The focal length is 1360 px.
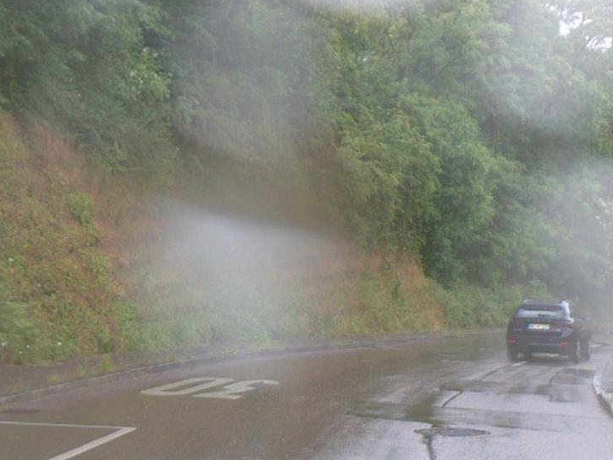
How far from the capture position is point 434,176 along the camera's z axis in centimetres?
4952

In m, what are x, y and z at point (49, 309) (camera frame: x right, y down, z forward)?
(-4.19, 1.24, 22.51)

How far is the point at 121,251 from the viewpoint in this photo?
92.6 feet

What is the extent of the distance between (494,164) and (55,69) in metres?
29.1

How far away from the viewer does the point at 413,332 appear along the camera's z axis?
139ft

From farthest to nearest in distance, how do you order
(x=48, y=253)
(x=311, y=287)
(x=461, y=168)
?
1. (x=461, y=168)
2. (x=311, y=287)
3. (x=48, y=253)

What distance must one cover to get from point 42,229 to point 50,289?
5.31 feet

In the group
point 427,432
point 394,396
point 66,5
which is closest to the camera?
point 427,432

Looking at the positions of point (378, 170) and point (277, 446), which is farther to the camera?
point (378, 170)

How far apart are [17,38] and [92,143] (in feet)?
15.9

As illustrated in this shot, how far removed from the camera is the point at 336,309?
1595 inches

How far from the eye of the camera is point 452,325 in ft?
169

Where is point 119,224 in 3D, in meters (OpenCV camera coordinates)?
(-3.92, -0.12, 28.99)

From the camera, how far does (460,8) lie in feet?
188

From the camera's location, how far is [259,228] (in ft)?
124

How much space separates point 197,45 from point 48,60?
34.3 feet

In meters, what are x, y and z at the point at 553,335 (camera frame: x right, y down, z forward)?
(5.82, 2.39, 31.68)

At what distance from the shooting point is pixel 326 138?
1709 inches

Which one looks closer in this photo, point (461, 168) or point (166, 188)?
point (166, 188)

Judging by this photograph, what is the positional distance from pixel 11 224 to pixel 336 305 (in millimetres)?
19050

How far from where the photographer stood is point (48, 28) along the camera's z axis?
2630 cm

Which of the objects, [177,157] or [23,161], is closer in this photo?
[23,161]

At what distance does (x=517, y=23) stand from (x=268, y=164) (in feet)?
106
